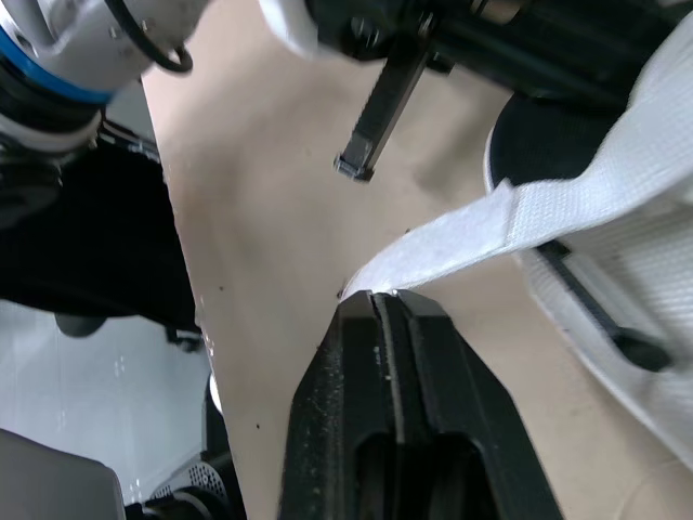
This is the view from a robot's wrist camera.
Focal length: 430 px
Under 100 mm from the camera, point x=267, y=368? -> No.
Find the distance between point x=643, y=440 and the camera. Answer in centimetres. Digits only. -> 11.0
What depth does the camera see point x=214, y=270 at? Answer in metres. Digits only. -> 0.225
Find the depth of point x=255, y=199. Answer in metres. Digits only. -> 0.220
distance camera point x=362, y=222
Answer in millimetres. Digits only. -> 179
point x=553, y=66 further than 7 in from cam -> No.
